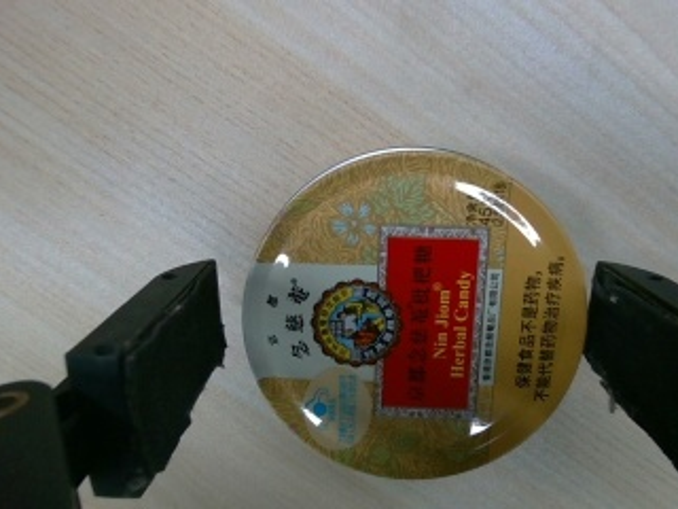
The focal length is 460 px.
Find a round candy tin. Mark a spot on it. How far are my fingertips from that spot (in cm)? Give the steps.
Where the fingertips would meet: at (398, 280), depth ~ 11.2 cm
Round candy tin: at (416, 293), depth ~ 9.1 cm
Forward = object depth - fingertip depth = 9.1 - 11.2 = -2.1 cm
Right of the fingertips ~ 0.2 cm
Down from the fingertips ~ 0.1 cm
Distance = sqrt(forward**2 + right**2 + down**2) = sqrt((-2.1)**2 + 0.2**2 + 0.1**2) = 2.1 cm
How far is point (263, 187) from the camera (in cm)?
11.2
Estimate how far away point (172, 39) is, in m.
0.106
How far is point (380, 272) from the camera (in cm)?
9.1
